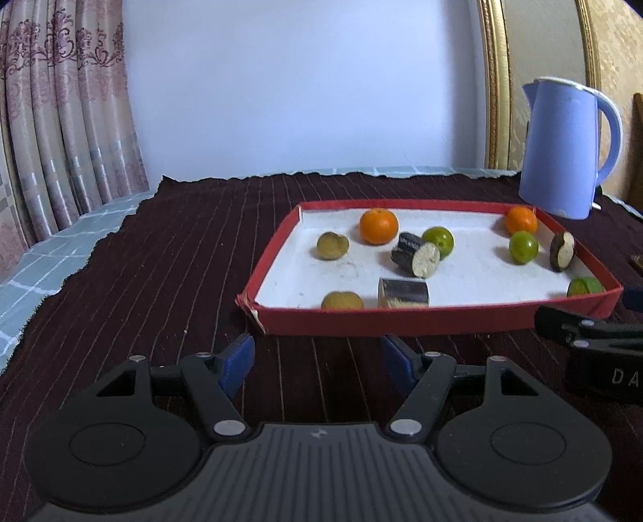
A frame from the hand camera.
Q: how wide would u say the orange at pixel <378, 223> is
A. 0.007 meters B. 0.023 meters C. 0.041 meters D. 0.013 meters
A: C
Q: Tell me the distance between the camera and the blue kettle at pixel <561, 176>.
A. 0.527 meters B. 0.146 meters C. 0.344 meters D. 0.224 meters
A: C
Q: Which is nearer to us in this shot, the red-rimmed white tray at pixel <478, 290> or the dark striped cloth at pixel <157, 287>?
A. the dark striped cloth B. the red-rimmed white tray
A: B
